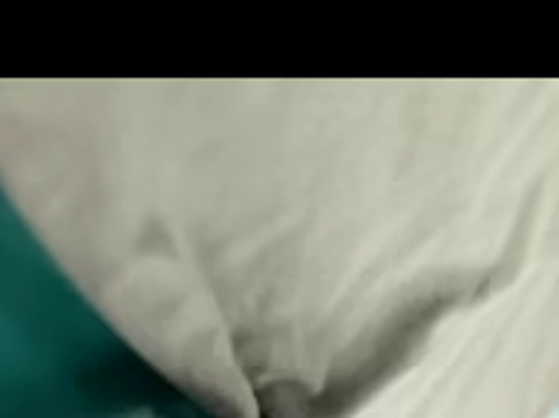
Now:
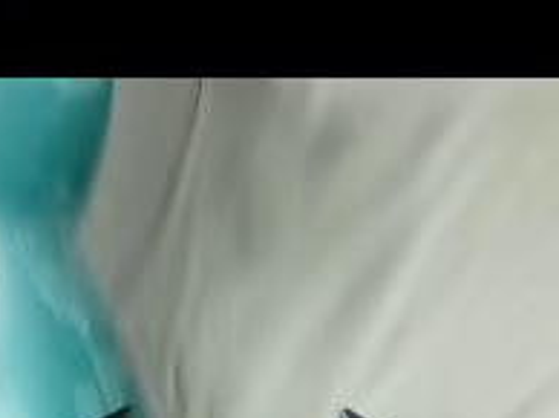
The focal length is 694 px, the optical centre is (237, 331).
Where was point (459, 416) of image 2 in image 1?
out of view
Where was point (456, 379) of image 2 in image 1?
out of view
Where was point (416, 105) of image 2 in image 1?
out of view
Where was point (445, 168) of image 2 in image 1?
out of view
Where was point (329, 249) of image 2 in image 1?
out of view
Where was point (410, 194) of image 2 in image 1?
out of view
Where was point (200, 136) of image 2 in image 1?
out of view
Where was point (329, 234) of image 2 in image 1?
out of view
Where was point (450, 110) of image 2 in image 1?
out of view
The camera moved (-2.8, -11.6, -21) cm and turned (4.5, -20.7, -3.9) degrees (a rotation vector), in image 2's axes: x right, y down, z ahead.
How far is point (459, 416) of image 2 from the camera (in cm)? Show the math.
Match in image 1: out of view, so can't triangulate
Depth by eye ≈ 34.6 cm
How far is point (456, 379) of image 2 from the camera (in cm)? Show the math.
Match in image 1: out of view, so can't triangulate
Depth by eye ≈ 33.4 cm
